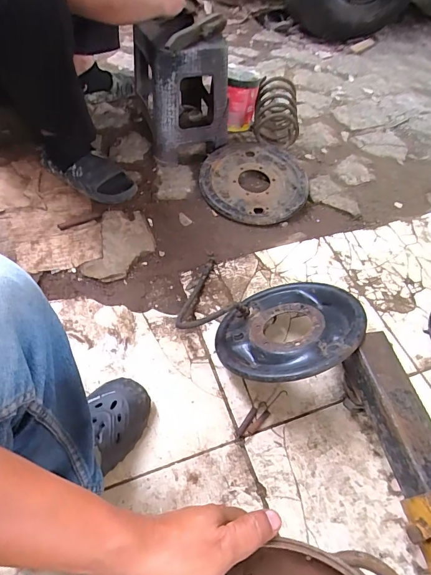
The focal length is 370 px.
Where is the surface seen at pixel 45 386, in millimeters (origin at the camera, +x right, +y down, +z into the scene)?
(-157, 91, 344)

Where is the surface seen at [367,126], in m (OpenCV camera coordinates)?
(0.518, -0.548, 1.268)

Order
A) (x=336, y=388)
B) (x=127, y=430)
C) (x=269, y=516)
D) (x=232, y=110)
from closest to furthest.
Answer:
(x=269, y=516) → (x=127, y=430) → (x=336, y=388) → (x=232, y=110)

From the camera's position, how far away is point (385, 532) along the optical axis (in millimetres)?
584

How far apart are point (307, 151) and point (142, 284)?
0.697 meters

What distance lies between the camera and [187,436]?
65.3 centimetres

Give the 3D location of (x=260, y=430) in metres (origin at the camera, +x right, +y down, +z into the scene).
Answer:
(0.081, 0.255, 0.666)

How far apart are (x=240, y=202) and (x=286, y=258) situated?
8.33 inches

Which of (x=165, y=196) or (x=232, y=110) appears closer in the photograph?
(x=165, y=196)

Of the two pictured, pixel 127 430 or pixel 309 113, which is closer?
pixel 127 430

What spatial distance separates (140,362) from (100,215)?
1.344ft

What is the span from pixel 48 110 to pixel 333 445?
2.782 feet

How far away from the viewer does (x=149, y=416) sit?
0.663m

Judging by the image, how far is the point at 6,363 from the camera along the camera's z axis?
0.276m

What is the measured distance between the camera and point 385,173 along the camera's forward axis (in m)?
1.121

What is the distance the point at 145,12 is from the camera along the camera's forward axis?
828 mm

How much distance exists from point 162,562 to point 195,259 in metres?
0.687

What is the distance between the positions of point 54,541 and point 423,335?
31.23 inches

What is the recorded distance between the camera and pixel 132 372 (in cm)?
71.3

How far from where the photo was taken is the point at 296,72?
4.823 ft

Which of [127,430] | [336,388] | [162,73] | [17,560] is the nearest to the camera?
[17,560]

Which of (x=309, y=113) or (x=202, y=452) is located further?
(x=309, y=113)

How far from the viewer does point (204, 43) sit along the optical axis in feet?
2.841
